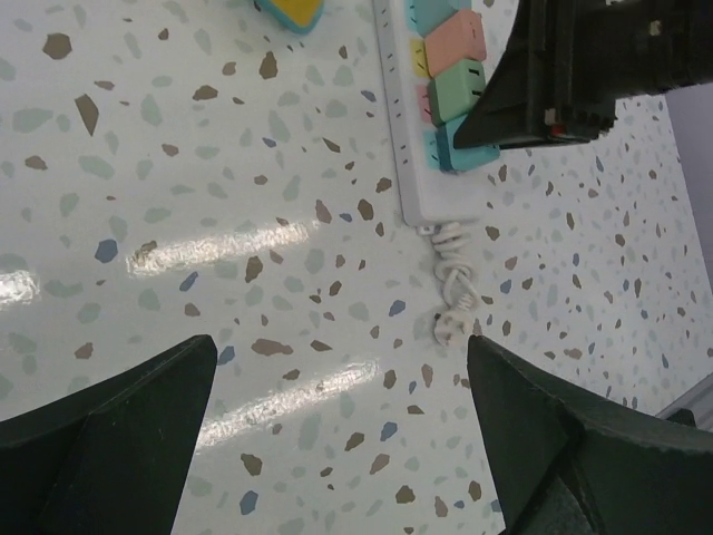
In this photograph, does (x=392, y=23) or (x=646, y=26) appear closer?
(x=646, y=26)

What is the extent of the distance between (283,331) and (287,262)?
0.173ft

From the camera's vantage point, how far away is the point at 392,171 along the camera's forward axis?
393 millimetres

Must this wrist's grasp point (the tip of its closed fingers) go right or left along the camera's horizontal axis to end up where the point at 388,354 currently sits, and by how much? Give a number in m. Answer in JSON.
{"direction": "right", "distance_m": 0.029}

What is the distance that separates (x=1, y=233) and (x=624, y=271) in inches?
24.51

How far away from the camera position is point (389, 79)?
1.272 ft

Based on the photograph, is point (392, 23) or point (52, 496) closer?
point (52, 496)

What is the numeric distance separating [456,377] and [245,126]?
28.2 centimetres

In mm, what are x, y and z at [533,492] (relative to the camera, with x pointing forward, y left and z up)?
(94, -37, -48)

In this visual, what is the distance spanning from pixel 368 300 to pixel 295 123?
0.16 m

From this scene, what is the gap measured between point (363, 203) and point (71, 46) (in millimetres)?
230

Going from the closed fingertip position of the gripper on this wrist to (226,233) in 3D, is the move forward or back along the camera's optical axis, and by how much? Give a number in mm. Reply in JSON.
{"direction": "forward", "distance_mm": 167}

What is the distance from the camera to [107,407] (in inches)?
3.33

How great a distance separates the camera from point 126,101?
292 millimetres

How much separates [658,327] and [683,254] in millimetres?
133

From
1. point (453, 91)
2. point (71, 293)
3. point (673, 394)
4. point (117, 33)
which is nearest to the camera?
point (71, 293)

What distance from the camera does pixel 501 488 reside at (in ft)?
0.37

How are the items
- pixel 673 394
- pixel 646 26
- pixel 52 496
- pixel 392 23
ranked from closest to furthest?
pixel 52 496 → pixel 646 26 → pixel 392 23 → pixel 673 394

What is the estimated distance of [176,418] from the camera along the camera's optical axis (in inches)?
4.53

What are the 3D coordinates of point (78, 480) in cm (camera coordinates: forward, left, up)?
(7.5, 5.0, -3.7)

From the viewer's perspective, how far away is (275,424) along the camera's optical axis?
0.32 m

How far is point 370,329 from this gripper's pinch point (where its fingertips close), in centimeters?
21.8

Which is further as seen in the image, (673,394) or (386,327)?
(673,394)

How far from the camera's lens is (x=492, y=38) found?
0.48m

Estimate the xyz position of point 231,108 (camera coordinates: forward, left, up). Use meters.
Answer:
(0.327, 0.100, 0.123)

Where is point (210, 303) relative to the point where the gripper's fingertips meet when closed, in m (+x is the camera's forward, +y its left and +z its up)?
(0.156, 0.100, 0.002)

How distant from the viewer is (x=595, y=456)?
6.9 cm
